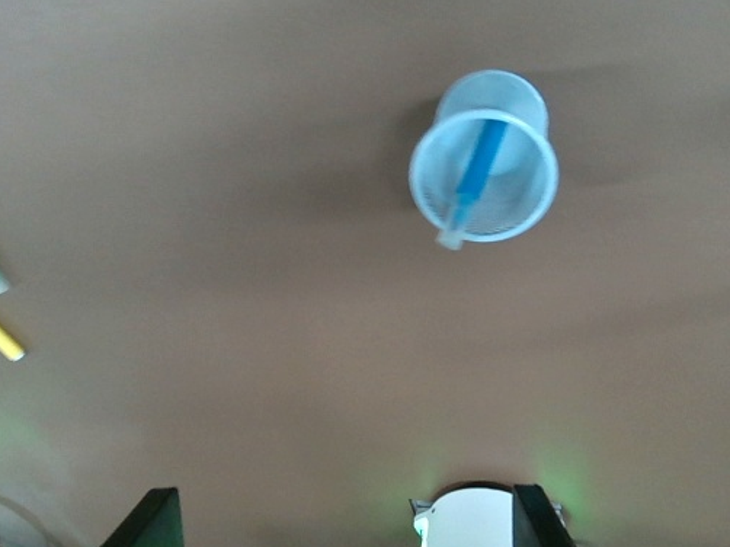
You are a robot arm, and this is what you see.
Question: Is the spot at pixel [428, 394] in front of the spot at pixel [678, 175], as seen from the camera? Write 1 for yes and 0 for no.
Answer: 0

